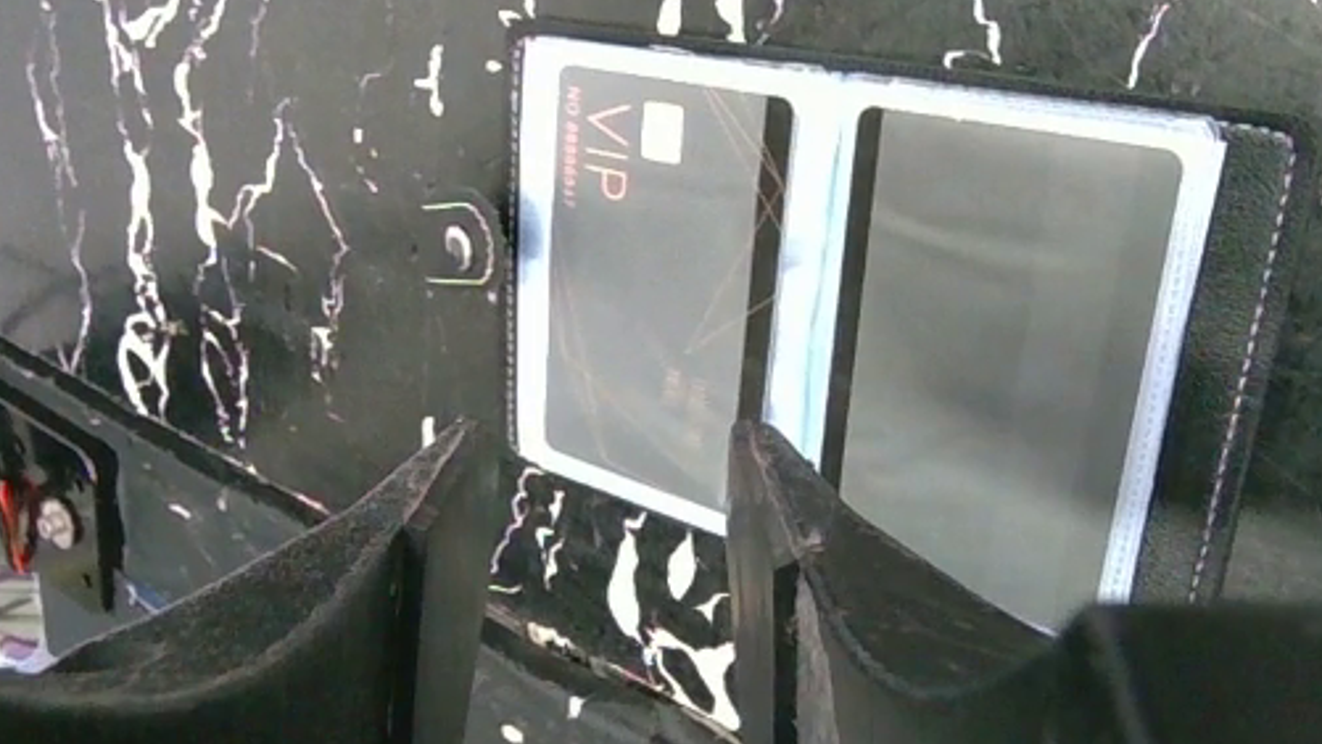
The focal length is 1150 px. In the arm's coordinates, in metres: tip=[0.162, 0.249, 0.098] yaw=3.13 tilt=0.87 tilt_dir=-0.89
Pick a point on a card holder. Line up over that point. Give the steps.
Card holder: pixel (914, 262)
Going straight down, the gripper lands at: (861, 330)
Gap right in the picture ≈ 0.009 m
Gap up in the picture ≈ 0.014 m
Picture right, in the arm's axes = (cos(yaw), sin(yaw)) = (cos(3.13), sin(3.13)) = (-1.000, 0.012)
Picture up, in the arm's axes = (-sin(yaw), cos(yaw)) = (-0.012, -1.000)
Move = gap right × picture right + gap up × picture up = 0.009 × (-1.000, 0.012) + 0.014 × (-0.012, -1.000) = (-0.009, -0.014) m
New position = tip + move = (0.162, 0.249) + (-0.009, -0.014) = (0.153, 0.235) m
Length of the move = √((-0.009)² + (-0.014)²) = 0.017 m
Lined up already (within 0.02 m)? 0.017 < 0.02, so yes
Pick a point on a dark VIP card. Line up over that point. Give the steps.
Dark VIP card: pixel (666, 149)
Going straight down, the gripper lands at: (861, 330)
Gap right in the picture ≈ -0.042 m
Gap up in the picture ≈ 0.031 m
Picture right, in the arm's axes = (cos(yaw), sin(yaw)) = (cos(3.13), sin(3.13)) = (-1.000, 0.012)
Picture up, in the arm's axes = (-sin(yaw), cos(yaw)) = (-0.012, -1.000)
Move = gap right × picture right + gap up × picture up = -0.042 × (-1.000, 0.012) + 0.031 × (-0.012, -1.000) = (0.042, -0.032) m
New position = tip + move = (0.162, 0.249) + (0.042, -0.032) = (0.204, 0.217) m
Length of the move = √(0.042² + (-0.032)²) = 0.053 m
Lined up already (within 0.02 m)? 0.053 ≥ 0.02, so no
